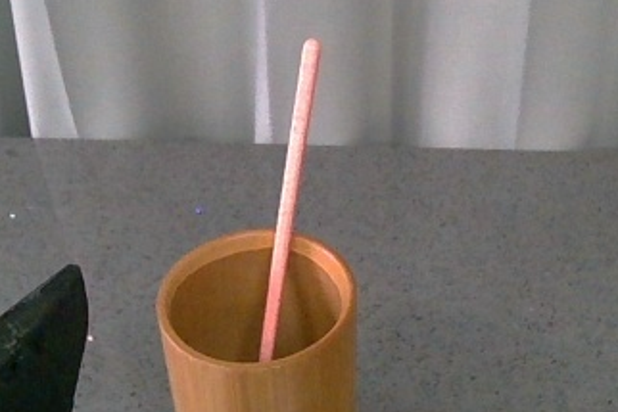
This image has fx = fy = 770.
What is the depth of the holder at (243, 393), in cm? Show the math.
Real size ≈ 7.5 cm
Opposite edges: (173, 393), (354, 393)
Apparent size = 354 - 173 = 181 px
Distance = focal length · real size / apparent size = 770 · 7.5 / 181 = 31.9 cm
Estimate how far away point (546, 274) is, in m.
0.52
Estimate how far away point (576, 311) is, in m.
0.49
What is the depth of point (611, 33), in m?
0.61
